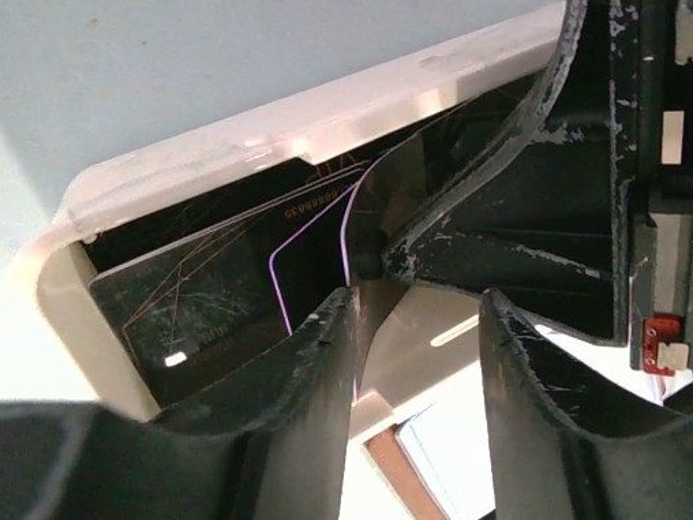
[request] How far apart are the jaw tips and the credit cards at [220, 288]? Use cm. Just the number.
[reply] 5.8
